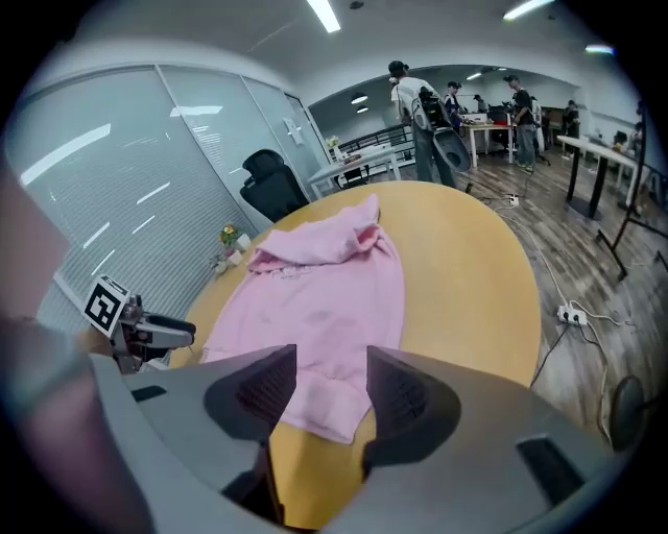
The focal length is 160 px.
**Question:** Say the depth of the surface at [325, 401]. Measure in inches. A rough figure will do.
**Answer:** 5 in

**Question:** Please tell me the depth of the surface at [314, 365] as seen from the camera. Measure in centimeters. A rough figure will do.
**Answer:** 16 cm

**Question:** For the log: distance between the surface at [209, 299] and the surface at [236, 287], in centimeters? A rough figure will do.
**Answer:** 16 cm

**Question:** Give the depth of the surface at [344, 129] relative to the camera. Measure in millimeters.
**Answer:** 3208 mm

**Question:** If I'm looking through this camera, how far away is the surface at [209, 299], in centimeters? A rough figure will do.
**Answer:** 48 cm

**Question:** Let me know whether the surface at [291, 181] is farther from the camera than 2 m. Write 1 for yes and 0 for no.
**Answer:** 0

